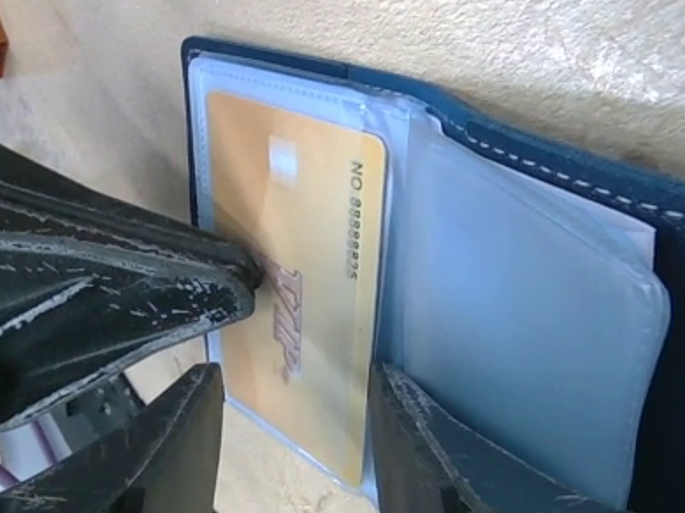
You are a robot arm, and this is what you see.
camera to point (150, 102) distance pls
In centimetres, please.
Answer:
21 cm from the camera.
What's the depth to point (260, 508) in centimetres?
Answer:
About 23 cm.
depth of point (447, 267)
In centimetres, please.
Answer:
It's 12 cm away.
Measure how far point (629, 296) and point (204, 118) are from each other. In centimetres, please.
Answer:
roughly 11 cm
